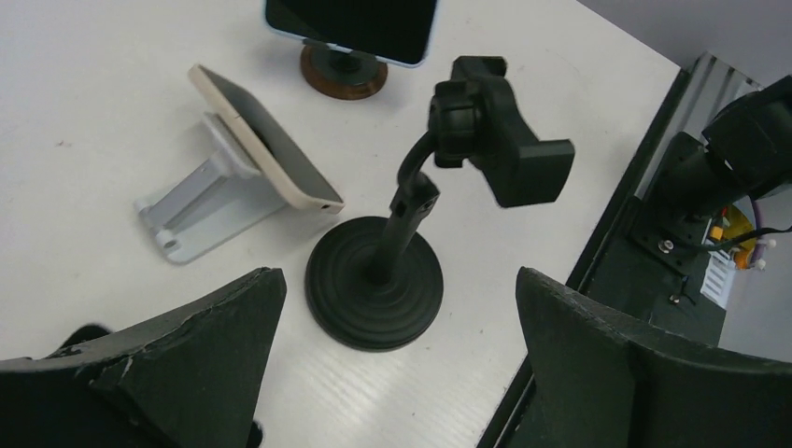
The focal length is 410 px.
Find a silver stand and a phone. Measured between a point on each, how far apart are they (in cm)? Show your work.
Silver stand: pixel (196, 214), depth ≈ 31.8 cm
Phone: pixel (380, 28), depth ≈ 35.8 cm
Offset across the image ≈ 21.9 cm
Depth offset = 35.8 - 31.8 = 4.0 cm
Total distance = √(offset across the image² + depth offset²) = √(21.9² + 4.0²) = 22.3 cm
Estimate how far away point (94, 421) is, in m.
0.06
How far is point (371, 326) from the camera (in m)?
0.31
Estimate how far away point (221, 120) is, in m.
0.30
